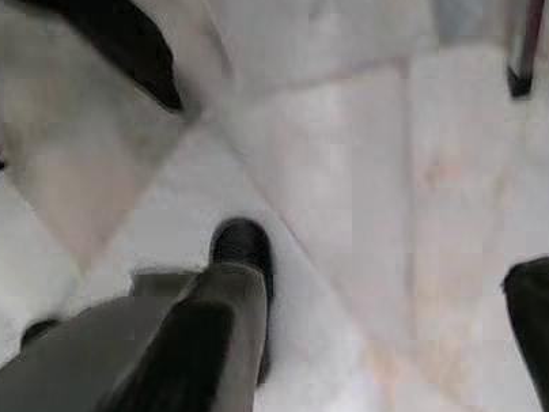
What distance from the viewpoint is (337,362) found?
0.620m

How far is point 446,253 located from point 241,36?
13.67 inches

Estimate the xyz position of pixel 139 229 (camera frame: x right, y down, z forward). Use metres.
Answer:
(-0.157, 0.028, 0.652)

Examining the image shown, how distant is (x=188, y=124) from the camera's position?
654 mm

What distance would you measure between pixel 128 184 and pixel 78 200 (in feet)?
0.206

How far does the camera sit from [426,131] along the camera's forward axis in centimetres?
62.4

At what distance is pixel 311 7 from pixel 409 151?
0.668 feet

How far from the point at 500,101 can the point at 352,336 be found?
318 mm

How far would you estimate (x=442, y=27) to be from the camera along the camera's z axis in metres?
0.628

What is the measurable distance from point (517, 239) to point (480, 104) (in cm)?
16.1

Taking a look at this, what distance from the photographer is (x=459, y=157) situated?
61.8 centimetres

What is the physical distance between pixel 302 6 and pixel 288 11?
1.7 cm

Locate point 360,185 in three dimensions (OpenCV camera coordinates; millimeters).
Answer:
(100, -23, 629)

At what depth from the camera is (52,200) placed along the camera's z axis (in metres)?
0.664

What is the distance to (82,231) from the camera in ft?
2.161

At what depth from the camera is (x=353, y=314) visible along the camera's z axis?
0.621 metres

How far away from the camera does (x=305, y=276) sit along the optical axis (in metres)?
0.629

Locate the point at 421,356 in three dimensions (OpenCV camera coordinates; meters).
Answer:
(0.168, 0.172, 0.610)
